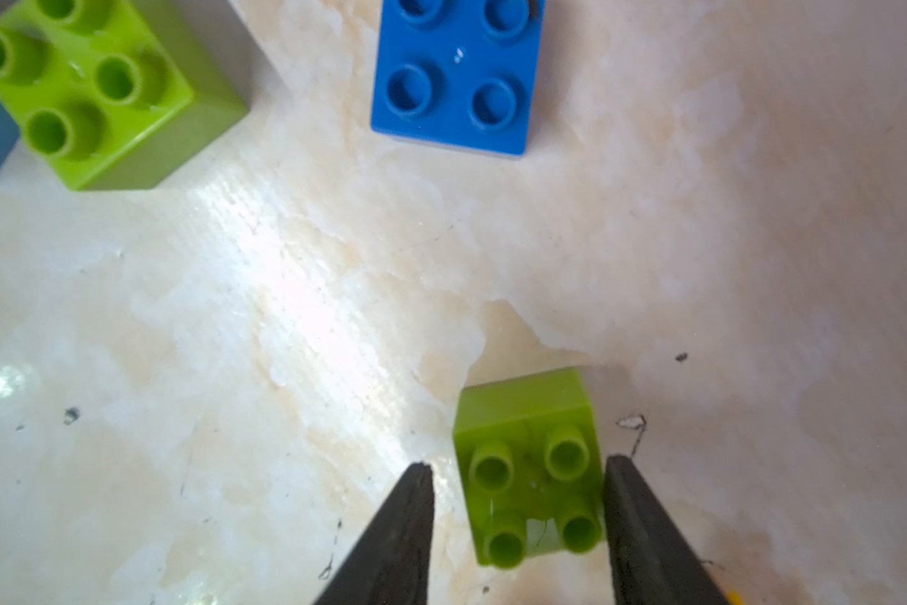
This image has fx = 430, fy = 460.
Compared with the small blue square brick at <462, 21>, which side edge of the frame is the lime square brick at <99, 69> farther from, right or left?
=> right
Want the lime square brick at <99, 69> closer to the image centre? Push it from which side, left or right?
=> left
